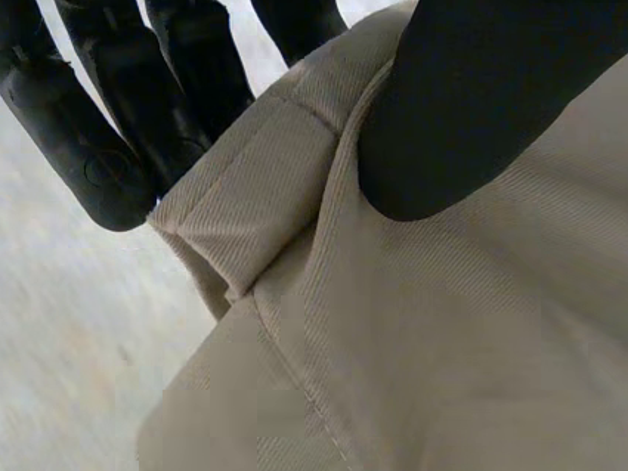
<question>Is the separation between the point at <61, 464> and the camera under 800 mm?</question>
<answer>Yes</answer>
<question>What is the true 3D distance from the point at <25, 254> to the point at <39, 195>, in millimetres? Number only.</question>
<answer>80</answer>
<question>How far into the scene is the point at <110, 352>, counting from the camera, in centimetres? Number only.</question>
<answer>59.3</answer>
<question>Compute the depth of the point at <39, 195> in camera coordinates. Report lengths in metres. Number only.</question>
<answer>0.681</answer>
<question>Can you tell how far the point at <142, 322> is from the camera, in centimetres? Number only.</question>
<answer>61.0</answer>
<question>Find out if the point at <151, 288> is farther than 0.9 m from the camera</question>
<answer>No</answer>
